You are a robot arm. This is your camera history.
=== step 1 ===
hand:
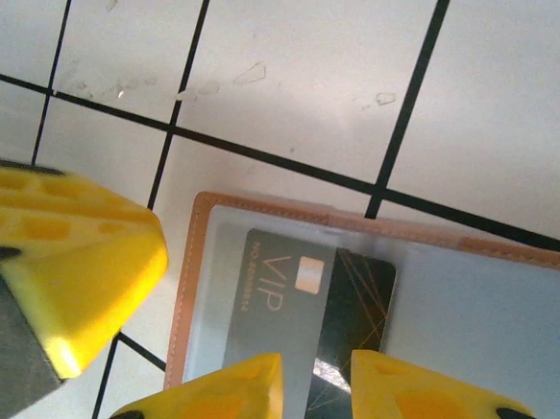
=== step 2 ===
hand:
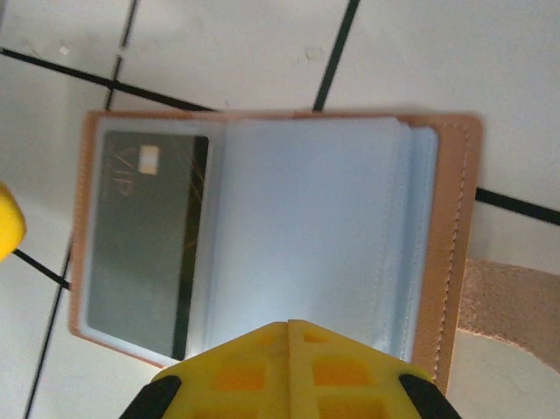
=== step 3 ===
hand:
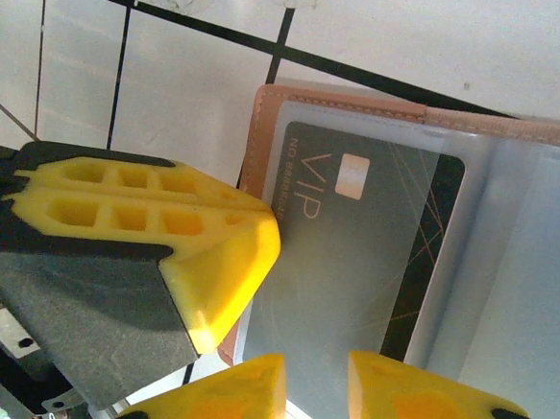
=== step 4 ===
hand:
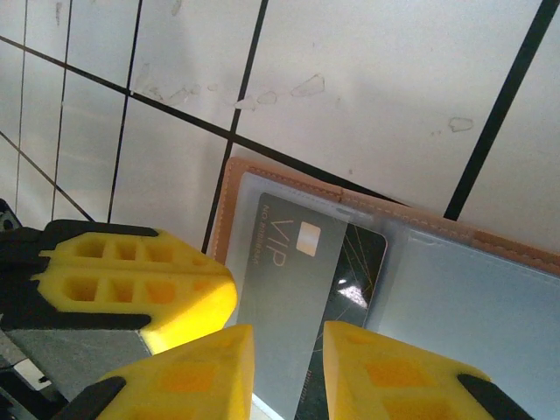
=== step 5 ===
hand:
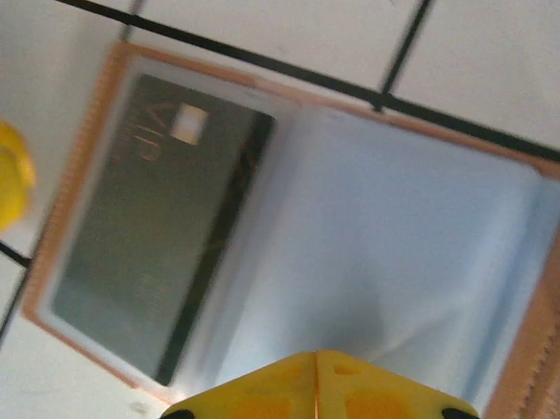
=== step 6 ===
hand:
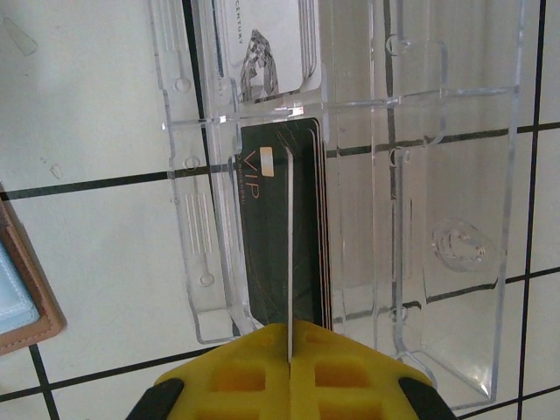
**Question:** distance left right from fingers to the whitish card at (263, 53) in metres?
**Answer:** Left: 0.008 m.

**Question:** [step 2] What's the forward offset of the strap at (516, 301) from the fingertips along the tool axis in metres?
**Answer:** 0.005 m.

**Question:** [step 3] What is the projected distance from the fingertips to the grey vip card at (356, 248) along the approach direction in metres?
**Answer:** 0.025 m.

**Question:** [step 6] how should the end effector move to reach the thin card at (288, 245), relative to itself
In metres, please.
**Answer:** Right: 0.001 m, up: 0.008 m, forward: 0.036 m.

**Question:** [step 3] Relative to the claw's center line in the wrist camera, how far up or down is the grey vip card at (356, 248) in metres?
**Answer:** Up: 0.021 m.

